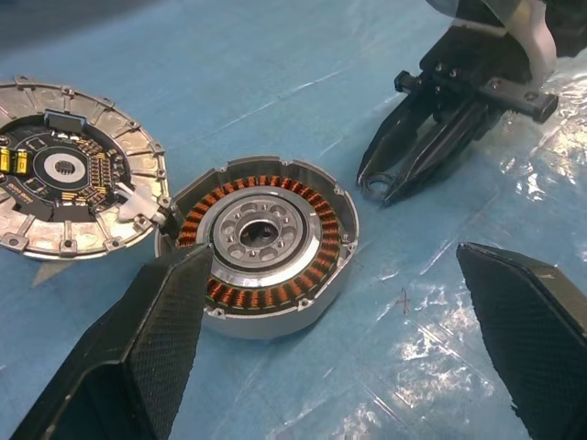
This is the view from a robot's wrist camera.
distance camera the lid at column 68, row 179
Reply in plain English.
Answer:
The distance between the lens and the lid at column 68, row 179 is 16.6 centimeters.
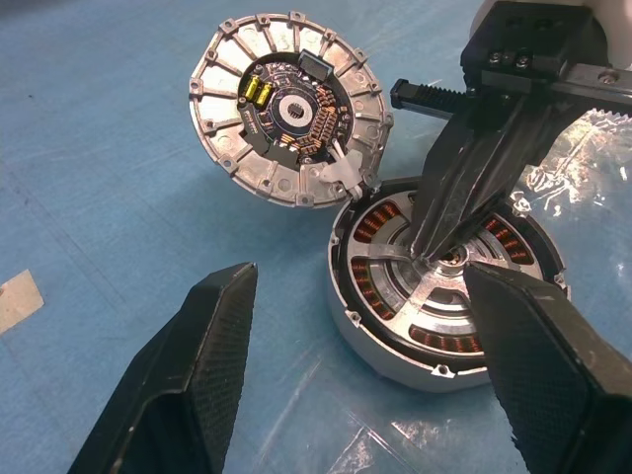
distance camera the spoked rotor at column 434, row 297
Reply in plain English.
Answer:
The distance between the lens and the spoked rotor at column 434, row 297 is 14.9 centimeters.
